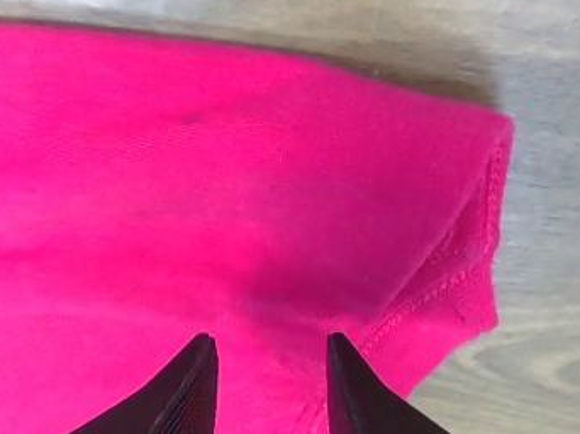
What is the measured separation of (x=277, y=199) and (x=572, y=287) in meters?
0.074

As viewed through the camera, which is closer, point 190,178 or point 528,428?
point 190,178

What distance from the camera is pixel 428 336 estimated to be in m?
0.161

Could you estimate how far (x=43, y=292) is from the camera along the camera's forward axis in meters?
0.166

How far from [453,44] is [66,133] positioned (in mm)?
84

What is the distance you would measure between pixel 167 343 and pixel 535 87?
106 millimetres

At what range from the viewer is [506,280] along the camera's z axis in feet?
0.525

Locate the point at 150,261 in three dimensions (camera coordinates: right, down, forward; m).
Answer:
(-0.034, 0.011, 0.161)

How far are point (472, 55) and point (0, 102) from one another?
0.327 ft

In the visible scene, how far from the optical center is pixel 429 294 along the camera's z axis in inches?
6.09

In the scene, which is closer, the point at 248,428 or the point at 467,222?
the point at 467,222

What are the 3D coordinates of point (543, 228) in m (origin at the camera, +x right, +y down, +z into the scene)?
(0.058, 0.003, 0.153)

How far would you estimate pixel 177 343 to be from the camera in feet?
0.562

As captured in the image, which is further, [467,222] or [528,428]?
[528,428]

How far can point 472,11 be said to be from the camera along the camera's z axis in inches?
5.25

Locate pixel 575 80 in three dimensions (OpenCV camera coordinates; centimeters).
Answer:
(5.8, -2.8, 13.7)

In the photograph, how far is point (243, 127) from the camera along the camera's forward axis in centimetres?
14.4

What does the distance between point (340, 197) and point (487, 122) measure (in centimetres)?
3.4

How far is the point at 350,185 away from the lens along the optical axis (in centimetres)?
14.6

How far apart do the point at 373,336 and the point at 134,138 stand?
0.238ft

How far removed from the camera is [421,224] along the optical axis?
0.148 meters
